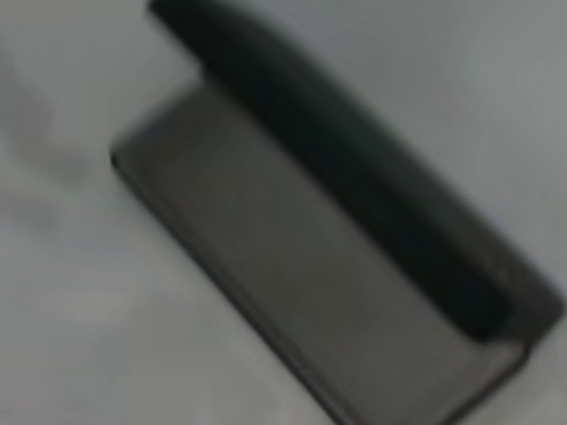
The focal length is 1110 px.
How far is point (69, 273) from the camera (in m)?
0.434
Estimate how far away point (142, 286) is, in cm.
42.4
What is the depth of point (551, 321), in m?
0.379
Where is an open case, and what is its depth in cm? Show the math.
Position in the image: (332, 287)
Edge pixels: (223, 293), (387, 129)
Span in pixels = sqrt((387 - 223)^2 + (293 - 129)^2) = 232 px
Actual span: about 8.7 cm
Distance = focal length * actual span / span in pixels = 1110 * 8.7 / 232 = 41.6 cm
